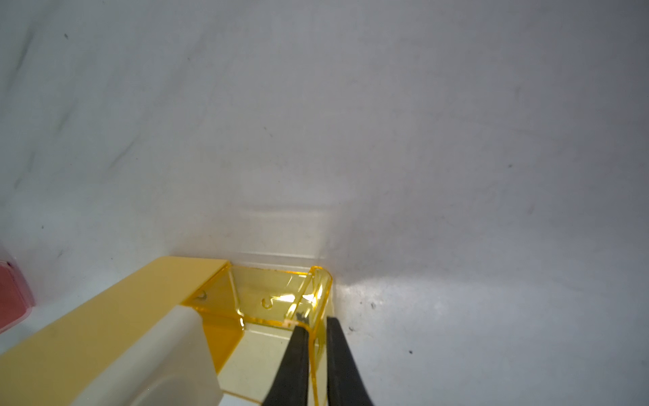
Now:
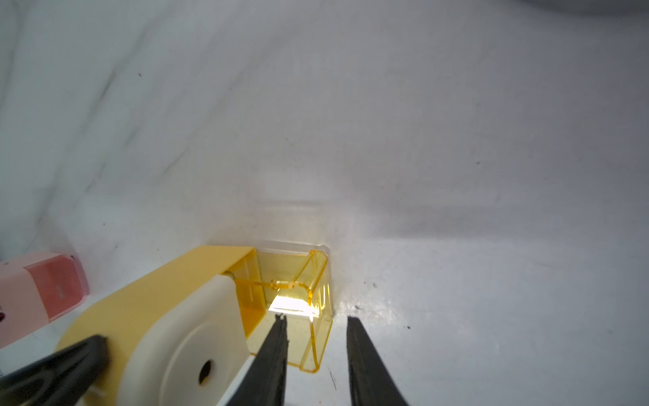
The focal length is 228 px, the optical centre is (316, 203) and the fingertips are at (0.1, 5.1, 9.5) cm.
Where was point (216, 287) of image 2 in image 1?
[174, 326]
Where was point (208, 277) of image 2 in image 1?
[165, 310]
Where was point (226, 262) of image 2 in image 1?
[192, 284]
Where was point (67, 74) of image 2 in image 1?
out of view
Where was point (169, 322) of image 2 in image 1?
[102, 392]
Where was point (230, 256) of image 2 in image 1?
[196, 277]
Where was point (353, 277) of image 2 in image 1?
[346, 296]
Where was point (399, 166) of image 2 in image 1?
[410, 166]
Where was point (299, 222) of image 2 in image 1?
[284, 231]
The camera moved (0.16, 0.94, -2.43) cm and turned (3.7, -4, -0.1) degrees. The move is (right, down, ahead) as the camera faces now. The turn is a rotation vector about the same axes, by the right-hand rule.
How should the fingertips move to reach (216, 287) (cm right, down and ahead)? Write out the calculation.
Same point in image 1: (174, 326)
Lens distortion: small
Corrected for the turn = (174, 326) rotated by (-3.7, 4, 0.1) degrees = (190, 340)
Shift in y = 340 - 287 = 53 px
Pixels from centre = 340 - 203 = 137 px
Depth = (focal length * move down - pixels from centre * move ahead) / shift = (228 * 0.94 - 137 * (-2.43)) / 53 = (214.32 - (-332.91)) / 53 = 547.23 / 53 = 10.3 cm
Right of the camera ~ -4.5 cm
Down from the camera ~ 3.6 cm
Offset = (right, down, depth) - fingertips = (-4.5, 3.6, 10.3) - (0.1, 5.1, 9.5) = (-4.6, -1.5, 0.8) cm
If I closed now, would that point be between the fingertips? maybe
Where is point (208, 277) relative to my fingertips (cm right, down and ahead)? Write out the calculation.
Same point in image 1: (165, 310)
Lens distortion: small
Corrected for the turn = (165, 310) rotated by (-3.7, 4, 0.1) degrees = (182, 323)
Shift in y = 323 - 277 = 46 px
Pixels from centre = 323 - 203 = 120 px
Depth = (focal length * move down - pixels from centre * move ahead) / shift = (228 * 0.94 - 120 * (-2.43)) / 46 = (214.32 - (-291.6)) / 46 = 505.92 / 46 = 11.0 cm
Right of the camera ~ -5.2 cm
Down from the camera ~ 3.3 cm
Offset = (right, down, depth) - fingertips = (-5.2, 3.3, 11.0) - (0.1, 5.1, 9.5) = (-5.3, -1.8, 1.5) cm
If I closed now, would that point be between the fingertips? no
